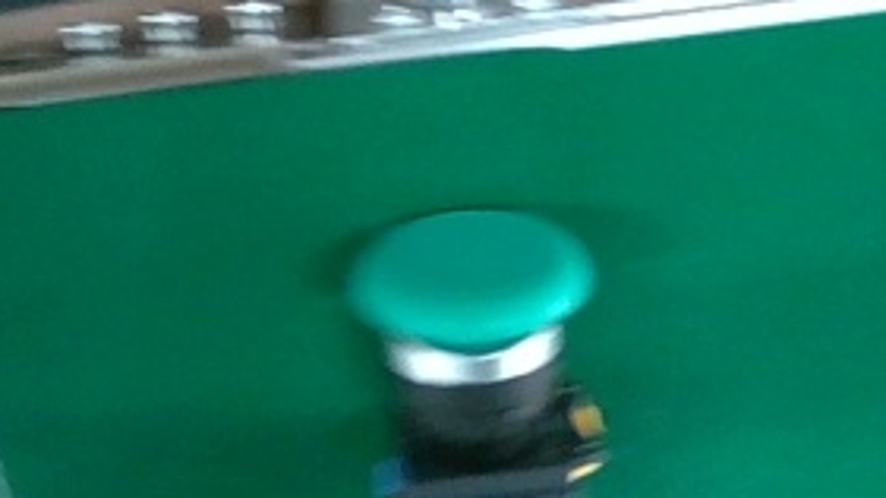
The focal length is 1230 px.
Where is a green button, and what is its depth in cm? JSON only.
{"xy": [468, 282], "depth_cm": 21.6}
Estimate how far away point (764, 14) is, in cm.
21.1
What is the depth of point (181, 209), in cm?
21.7
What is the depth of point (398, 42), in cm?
21.1
